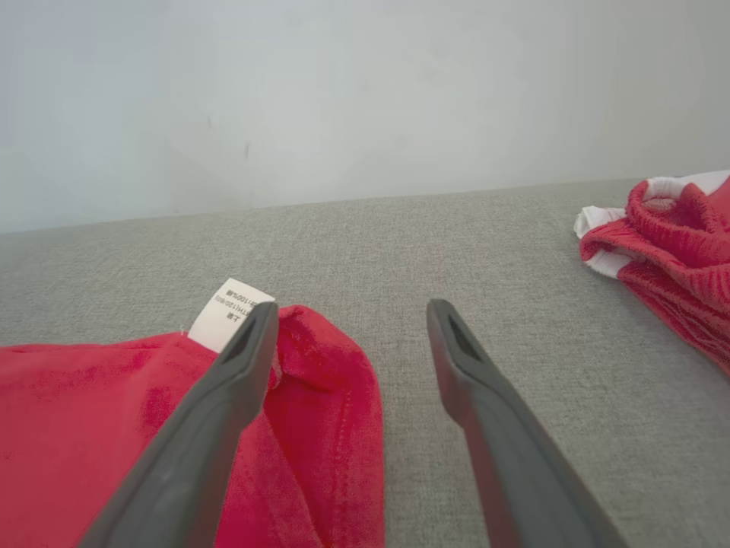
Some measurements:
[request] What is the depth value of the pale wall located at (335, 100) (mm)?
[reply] 413mm
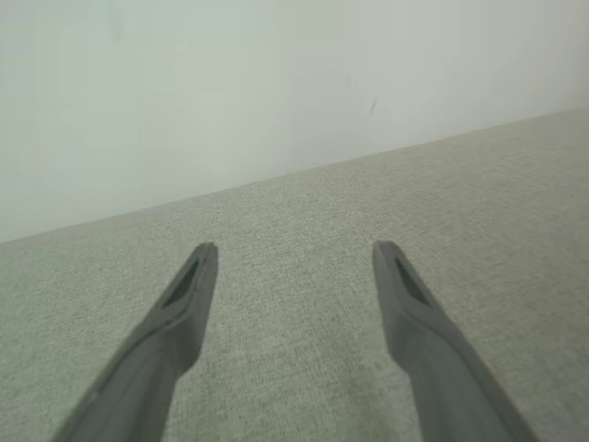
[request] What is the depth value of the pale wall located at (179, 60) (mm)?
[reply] 427mm
